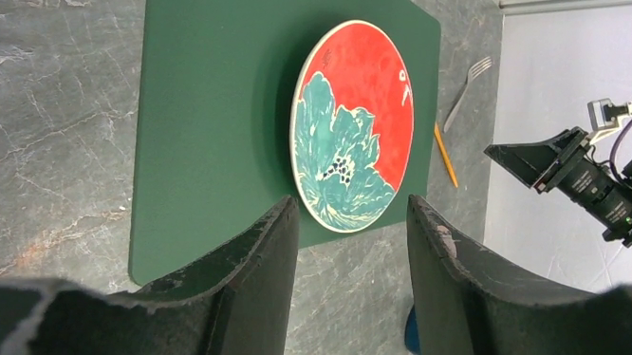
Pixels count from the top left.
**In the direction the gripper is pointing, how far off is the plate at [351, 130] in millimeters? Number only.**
216

